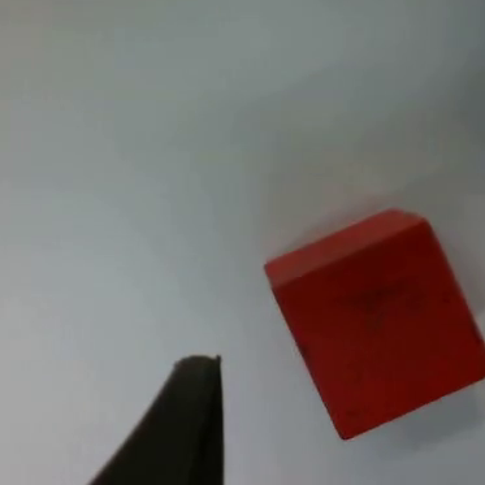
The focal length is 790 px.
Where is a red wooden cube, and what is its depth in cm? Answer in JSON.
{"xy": [380, 319], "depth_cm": 22.0}
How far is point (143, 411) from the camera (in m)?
0.264
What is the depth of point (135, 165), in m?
0.261
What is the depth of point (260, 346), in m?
0.265
